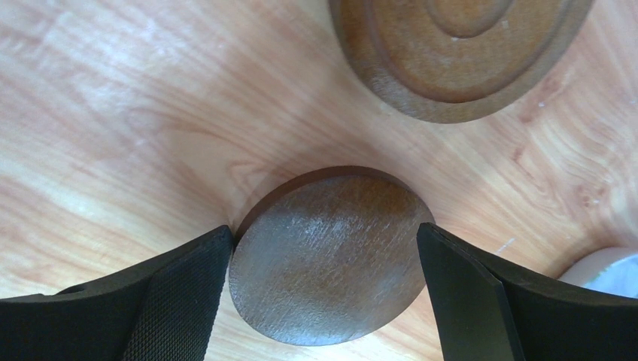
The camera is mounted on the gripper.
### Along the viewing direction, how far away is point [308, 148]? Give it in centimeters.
14.3 cm

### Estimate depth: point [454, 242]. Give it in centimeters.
10.9 cm

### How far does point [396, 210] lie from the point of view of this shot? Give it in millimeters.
157 mm

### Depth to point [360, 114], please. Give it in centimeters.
14.2 cm

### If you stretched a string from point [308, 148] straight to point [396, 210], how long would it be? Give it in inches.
2.1 in

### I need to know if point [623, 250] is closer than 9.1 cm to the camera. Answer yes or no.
no

